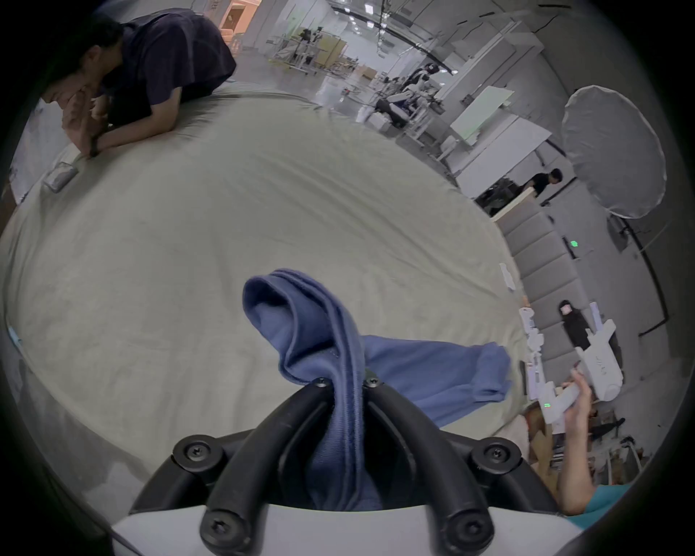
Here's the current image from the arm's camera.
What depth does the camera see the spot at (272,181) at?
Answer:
~354 millimetres
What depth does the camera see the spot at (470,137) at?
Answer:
~2616 millimetres
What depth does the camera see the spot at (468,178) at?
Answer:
~2721 millimetres
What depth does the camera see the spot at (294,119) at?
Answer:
~554 millimetres
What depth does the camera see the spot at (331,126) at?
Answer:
~642 millimetres
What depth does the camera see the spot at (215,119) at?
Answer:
~386 millimetres
